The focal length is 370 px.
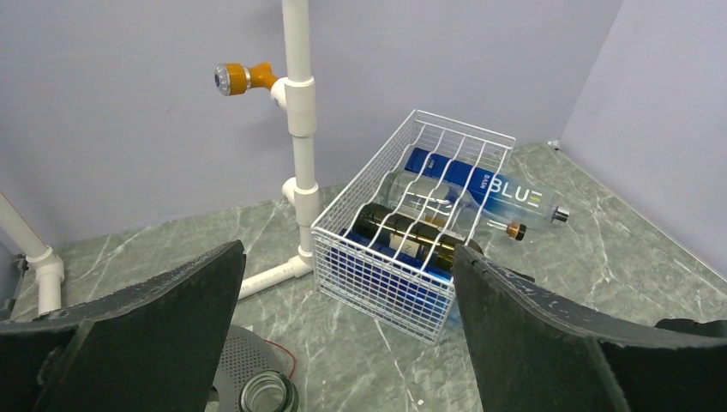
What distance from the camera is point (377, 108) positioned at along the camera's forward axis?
0.706 meters

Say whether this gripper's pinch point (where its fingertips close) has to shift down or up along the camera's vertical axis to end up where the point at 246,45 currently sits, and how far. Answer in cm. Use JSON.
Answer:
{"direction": "up", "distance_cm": 26.3}

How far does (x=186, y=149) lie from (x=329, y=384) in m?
0.438

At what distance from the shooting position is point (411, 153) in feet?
2.429

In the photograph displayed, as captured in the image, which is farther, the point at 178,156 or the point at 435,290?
the point at 178,156

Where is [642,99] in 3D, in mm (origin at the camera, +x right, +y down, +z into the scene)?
(570, -222, 744)

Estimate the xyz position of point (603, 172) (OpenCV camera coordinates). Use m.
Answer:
(0.566, -0.085, 0.863)

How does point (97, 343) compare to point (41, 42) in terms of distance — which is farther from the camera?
point (41, 42)

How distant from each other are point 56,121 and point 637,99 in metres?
1.038

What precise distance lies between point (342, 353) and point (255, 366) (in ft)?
0.426

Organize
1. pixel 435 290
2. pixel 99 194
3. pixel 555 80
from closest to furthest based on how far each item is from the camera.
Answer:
1. pixel 435 290
2. pixel 99 194
3. pixel 555 80

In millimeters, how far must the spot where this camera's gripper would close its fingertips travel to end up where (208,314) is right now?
57

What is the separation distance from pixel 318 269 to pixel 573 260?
0.455 m

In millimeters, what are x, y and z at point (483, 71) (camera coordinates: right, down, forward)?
(243, -274, 739)

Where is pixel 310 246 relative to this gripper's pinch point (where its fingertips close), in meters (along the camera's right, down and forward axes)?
(-0.073, 0.041, 0.420)

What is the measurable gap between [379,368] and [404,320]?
0.072m

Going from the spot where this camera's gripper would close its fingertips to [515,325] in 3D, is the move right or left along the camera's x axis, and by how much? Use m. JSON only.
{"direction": "right", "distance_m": 0.044}

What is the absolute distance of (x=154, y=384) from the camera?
85 millimetres

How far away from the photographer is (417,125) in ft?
2.420

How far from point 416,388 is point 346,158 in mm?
444

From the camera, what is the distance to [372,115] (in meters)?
0.711

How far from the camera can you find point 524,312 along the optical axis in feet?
0.282

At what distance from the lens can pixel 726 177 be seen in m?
0.643

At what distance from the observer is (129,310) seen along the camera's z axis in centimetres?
7.7

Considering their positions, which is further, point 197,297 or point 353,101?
point 353,101

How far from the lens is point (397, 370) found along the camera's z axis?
502mm

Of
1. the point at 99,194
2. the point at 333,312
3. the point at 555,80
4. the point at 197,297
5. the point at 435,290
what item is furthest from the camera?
the point at 555,80
